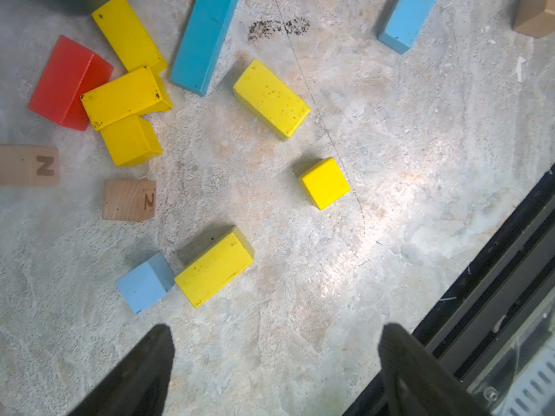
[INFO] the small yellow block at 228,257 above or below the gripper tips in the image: above
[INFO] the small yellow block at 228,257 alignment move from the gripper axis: left by 4 cm, down by 6 cm
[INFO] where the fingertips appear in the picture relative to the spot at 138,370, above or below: above
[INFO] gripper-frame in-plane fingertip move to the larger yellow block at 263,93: left by 1 cm, up by 5 cm
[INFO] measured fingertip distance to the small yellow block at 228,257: 12 cm
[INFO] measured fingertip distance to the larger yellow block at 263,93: 16 cm
